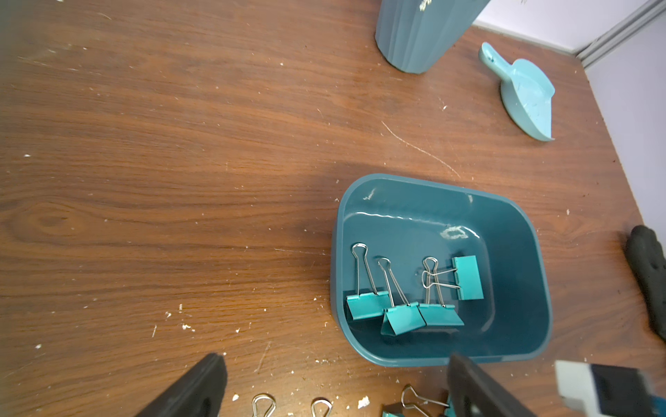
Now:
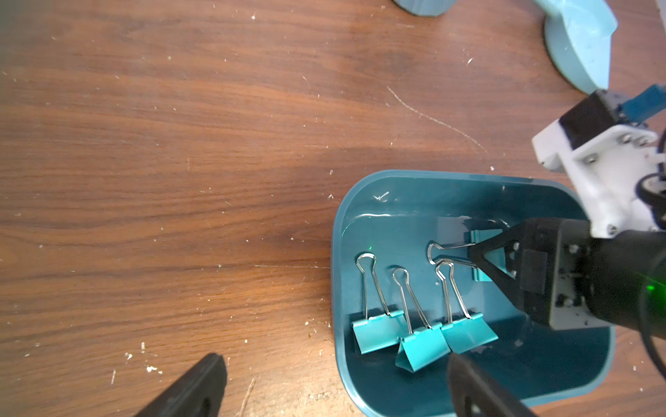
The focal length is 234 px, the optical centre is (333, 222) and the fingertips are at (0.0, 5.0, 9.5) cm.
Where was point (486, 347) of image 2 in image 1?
[455, 330]
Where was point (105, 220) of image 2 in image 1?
[158, 204]
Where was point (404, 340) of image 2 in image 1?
[388, 311]
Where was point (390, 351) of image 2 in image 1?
[378, 323]
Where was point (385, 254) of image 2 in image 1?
[373, 246]
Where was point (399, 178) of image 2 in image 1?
[388, 181]
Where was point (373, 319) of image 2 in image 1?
[363, 295]
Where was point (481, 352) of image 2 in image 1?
[451, 333]
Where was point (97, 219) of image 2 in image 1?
[152, 202]
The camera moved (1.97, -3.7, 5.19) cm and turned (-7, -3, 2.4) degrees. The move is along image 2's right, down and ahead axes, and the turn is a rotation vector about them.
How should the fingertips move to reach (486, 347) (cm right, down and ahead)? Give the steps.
Match in image 1: (455, 330)
Lens distortion: small
Without the rotation = (455, 330) rotated by (7, 3, -2.4) degrees = (469, 294)
Parallax in y = 294 − 347 = -53 px
Pixels from centre = 294 − 222 = 72 px
Depth = (focal length × move down − pixels from centre × move ahead) ÷ parallax = (234 × (-3.7) − 72 × 5.19) ÷ (-53) = (-865.8 − 373.68) ÷ (-53) = -1239.48 ÷ (-53) = 23.4 cm
Right of the camera ≈ 15.3 cm
Down from the camera ≈ 11.7 cm
From the fingertips = (right, down, depth) − fingertips = (15.3, 11.7, 23.4) − (0.0, 5.0, 9.5) = (15.3, 6.7, 13.9) cm
If I closed now, would that point be between the fingertips? no
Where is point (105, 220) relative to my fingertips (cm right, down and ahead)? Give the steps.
Match in image 1: (158, 204)
Lens distortion: small
Without the rotation = (158, 204) rotated by (7, 3, -2.4) degrees = (173, 183)
Parallax in x = 173 − 105 = 68 px
Pixels from centre = 173 − 333 = -160 px
Depth = (focal length × move right − pixels from centre × move ahead) ÷ parallax = (234 × 1.97 − (-160) × 5.19) ÷ 68 = (460.98 − (-830.4)) ÷ 68 = 1291.38 ÷ 68 = 19.0 cm
Right of the camera = (x − centre x) × depth ÷ focal length = (105 − 333) × 19.0 ÷ 234 = -18.5 cm
Down from the camera = (y − centre y) × depth ÷ focal length = (220 − 222) × 19.0 ÷ 234 = -0.2 cm
From the fingertips = (right, down, depth) − fingertips = (-18.5, -0.2, 19.0) − (0.0, 5.0, 9.5) = (-18.5, -5.2, 9.5) cm
If I closed now, would that point be between the fingertips? no
